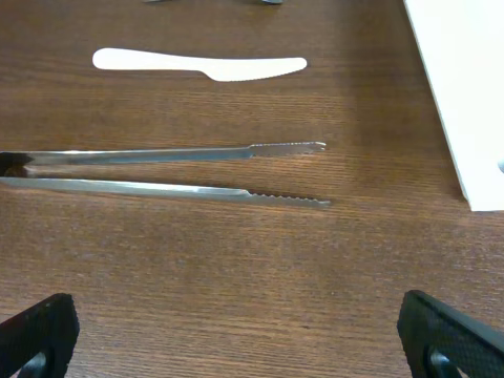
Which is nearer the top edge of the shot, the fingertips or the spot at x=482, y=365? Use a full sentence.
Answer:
The fingertips are nearer the top of the shot than the spot at x=482, y=365.
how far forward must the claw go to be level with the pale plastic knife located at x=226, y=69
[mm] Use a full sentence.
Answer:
Along the gripper's pointing direction, the pale plastic knife located at x=226, y=69 lies ahead of the fingertips by 210 mm.
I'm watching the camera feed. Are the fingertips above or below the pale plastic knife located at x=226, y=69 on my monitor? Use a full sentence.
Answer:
In the photo, the fingertips are below the pale plastic knife located at x=226, y=69.
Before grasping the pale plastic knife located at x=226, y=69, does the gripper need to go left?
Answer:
yes
